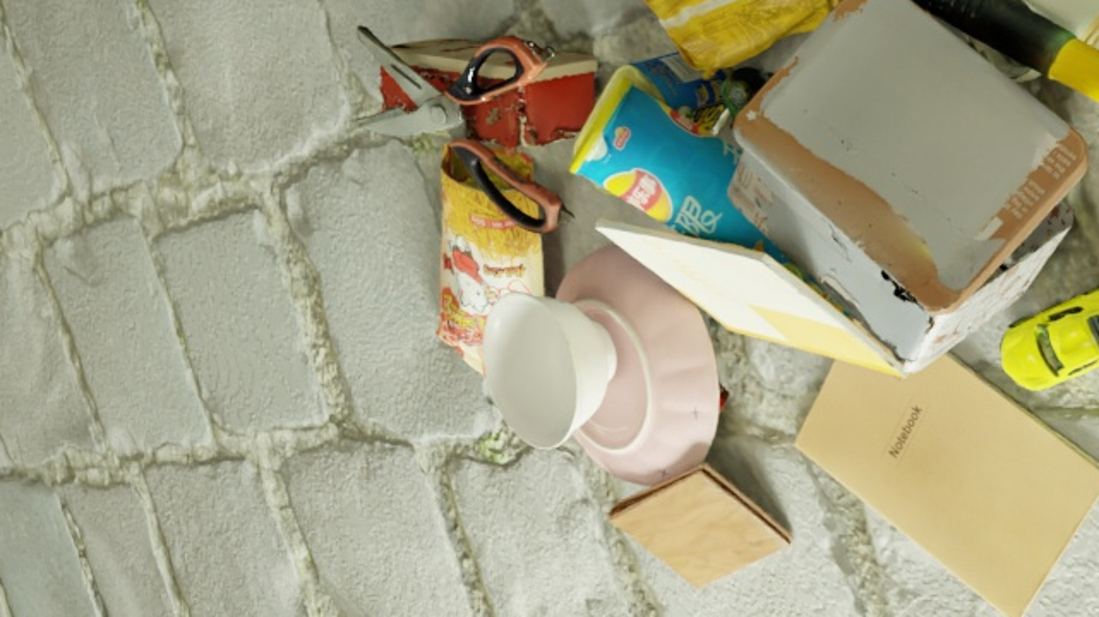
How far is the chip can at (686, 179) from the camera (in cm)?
103.6
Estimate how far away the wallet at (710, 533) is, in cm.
121.3
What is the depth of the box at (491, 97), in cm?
120.3
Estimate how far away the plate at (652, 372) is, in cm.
121.2
